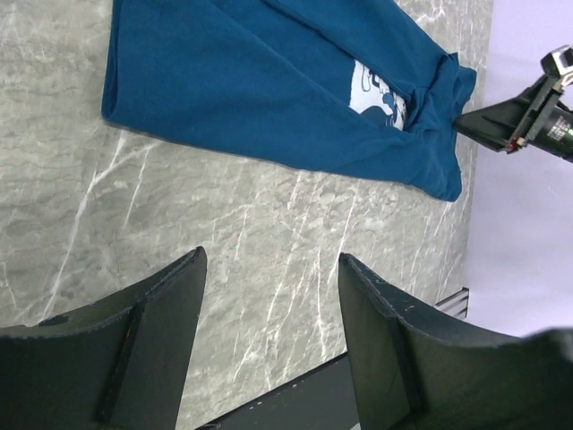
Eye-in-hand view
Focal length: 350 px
What depth would a depth sensor at the camera report for the blue cloth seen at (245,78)? Answer in a sentence. It's 29.7 centimeters away.
gripper to the blue cloth: go left or go right? Tell me briefly. The blue cloth? left.
